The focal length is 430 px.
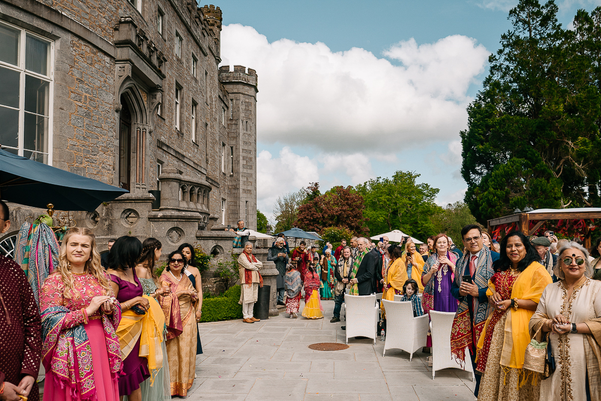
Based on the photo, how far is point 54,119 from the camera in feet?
33.5

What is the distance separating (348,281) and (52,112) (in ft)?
27.3

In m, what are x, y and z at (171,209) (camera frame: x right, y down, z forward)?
(-3.17, 0.28, 10.78)

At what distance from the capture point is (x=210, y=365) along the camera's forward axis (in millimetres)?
6772

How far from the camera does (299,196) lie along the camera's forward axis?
5857 cm

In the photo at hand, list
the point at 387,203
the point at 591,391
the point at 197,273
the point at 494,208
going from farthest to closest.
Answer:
the point at 387,203
the point at 494,208
the point at 197,273
the point at 591,391

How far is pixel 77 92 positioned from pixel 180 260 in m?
7.12

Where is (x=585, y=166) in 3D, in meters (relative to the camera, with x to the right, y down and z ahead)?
(17.41, -2.02, 25.50)

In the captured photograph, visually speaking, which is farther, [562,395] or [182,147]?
[182,147]

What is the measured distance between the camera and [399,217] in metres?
51.3

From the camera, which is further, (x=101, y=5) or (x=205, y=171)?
(x=205, y=171)

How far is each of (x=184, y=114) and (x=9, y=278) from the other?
17.3 metres

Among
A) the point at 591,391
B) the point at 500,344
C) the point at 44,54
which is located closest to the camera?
the point at 591,391

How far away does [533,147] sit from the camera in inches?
1074

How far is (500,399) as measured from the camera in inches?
152

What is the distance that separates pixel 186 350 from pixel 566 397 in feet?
14.1

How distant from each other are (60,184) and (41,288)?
1.14 metres

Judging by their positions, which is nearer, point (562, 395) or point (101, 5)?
point (562, 395)

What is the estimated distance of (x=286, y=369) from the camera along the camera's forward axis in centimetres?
650

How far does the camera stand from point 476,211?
96.2 feet

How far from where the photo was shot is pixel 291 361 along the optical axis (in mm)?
6955

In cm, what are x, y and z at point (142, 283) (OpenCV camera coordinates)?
(-171, 92, 468)

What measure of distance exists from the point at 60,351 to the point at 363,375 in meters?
4.34
